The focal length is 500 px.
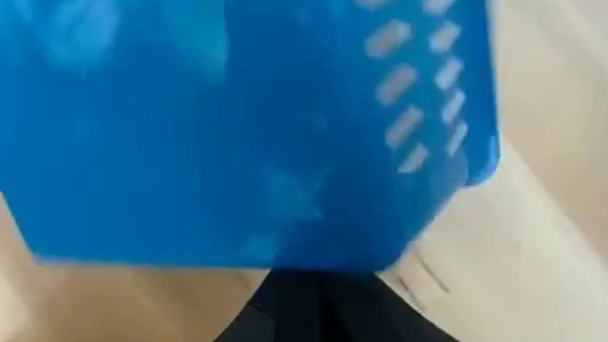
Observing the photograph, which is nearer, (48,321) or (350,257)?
(350,257)

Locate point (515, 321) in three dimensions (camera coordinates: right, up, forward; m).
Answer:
(0.069, -0.049, 0.173)

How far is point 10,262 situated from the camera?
19.2 centimetres

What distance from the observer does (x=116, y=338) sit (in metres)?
0.188

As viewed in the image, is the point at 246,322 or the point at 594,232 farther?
the point at 594,232

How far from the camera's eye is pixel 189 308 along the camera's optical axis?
0.184 metres

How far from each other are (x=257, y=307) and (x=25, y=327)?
166mm

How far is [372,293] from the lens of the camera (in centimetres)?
8.0

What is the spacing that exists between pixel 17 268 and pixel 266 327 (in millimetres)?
168

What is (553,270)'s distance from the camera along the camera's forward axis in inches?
6.73

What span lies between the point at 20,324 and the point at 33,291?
0.050ft

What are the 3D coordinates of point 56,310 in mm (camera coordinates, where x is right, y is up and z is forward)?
(-98, -55, 190)

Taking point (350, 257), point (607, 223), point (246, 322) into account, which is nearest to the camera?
point (246, 322)

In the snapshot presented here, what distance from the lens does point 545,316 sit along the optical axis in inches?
6.76

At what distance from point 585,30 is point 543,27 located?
0.012 meters

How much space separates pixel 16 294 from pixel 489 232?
0.181m

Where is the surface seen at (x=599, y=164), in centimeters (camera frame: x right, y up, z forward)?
(9.2, 0.2, 16.8)

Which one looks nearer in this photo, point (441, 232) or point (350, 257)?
point (350, 257)

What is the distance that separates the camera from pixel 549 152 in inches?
6.67

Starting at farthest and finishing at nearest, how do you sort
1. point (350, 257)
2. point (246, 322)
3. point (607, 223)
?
point (607, 223)
point (350, 257)
point (246, 322)

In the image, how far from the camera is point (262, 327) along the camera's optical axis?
0.218 feet

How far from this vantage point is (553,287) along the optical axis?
0.561 ft
